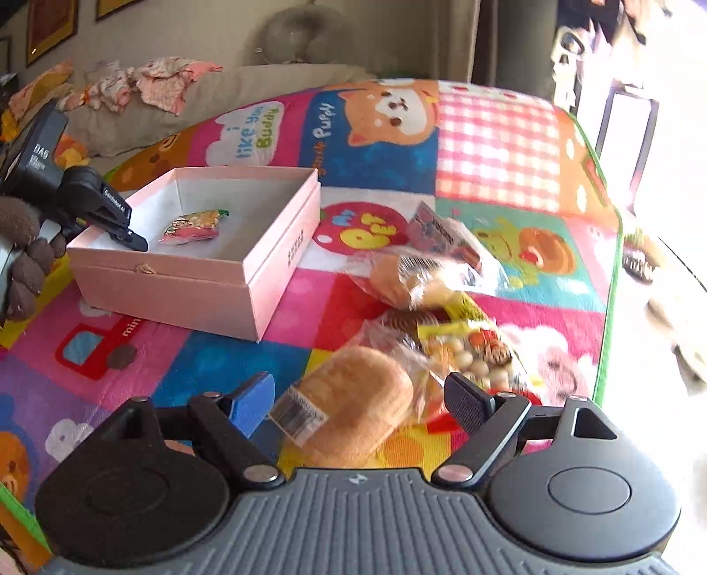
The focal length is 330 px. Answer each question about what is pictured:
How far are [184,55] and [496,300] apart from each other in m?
1.548

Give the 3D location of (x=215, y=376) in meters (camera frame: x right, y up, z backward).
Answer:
(-0.099, -0.054, -0.210)

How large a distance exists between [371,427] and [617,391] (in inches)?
8.79

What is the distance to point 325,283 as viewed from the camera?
0.978ft

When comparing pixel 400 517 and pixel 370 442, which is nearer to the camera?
pixel 400 517

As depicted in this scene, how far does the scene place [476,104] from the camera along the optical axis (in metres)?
0.422

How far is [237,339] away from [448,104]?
44.2 centimetres

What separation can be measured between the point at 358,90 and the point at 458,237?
33.1cm

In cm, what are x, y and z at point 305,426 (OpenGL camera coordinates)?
(-2.6, -6.4, -15.6)

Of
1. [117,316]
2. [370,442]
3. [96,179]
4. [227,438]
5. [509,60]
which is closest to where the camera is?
[227,438]

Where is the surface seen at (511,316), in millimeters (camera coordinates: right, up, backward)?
(140, -15, -278)

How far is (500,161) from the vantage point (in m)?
0.423

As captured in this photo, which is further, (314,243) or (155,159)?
(155,159)

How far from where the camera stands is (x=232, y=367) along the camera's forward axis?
8.56 inches

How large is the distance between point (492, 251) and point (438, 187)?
0.439 ft

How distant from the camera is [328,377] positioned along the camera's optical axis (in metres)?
0.169

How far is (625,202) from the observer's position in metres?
1.955

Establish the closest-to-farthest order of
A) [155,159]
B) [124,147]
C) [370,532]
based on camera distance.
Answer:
[370,532]
[155,159]
[124,147]

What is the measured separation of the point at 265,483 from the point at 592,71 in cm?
341.4

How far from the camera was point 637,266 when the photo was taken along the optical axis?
142.5 cm

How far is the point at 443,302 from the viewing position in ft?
0.784

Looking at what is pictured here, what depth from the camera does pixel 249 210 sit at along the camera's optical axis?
0.362m
